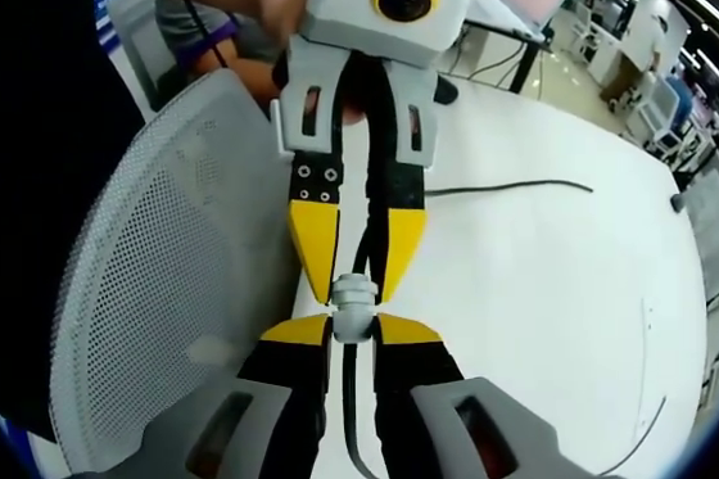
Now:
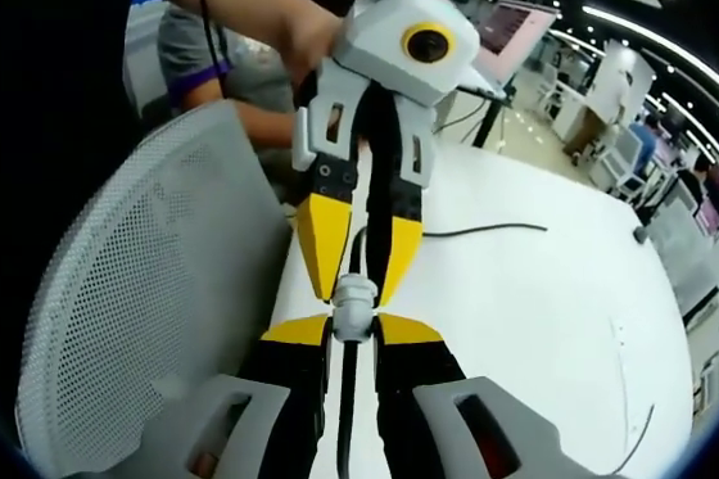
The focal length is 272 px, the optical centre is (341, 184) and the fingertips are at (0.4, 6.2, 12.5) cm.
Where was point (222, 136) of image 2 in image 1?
[228, 108]
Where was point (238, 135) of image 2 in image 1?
[246, 103]
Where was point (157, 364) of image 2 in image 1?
[191, 331]
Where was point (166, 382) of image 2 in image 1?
[203, 346]
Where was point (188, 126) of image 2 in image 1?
[189, 102]
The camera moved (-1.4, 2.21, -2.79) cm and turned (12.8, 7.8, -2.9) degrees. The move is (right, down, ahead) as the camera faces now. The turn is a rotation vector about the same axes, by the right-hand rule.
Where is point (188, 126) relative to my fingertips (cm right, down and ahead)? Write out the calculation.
In image 1: (189, 102)
Lens distortion: noticeable, but triangulation still works here
With the camera's turn undone = (189, 102) rotated by (-12.8, -7.8, 2.9) degrees = (148, 152)
Disparity in x = 148 - 188 = -40 px
Pixels from centre = 148 - 341 = -193 px
Depth = (focal length * move right - pixels from centre * move ahead) / disparity = (272 * (-1.4) - (-193) * (-2.79)) / (-40) = (-380.8 - 538.47) / (-40) = -919.27 / (-40) = 23.0 cm
Right of the camera ≈ -14.9 cm
Down from the camera ≈ -5.6 cm
From the fingertips = (right, down, depth) - fingertips = (-14.9, -5.6, 23.0) - (0.4, 6.2, 12.5) = (-15.3, -11.8, 10.5) cm
Would closing now pinch that exact spot? no
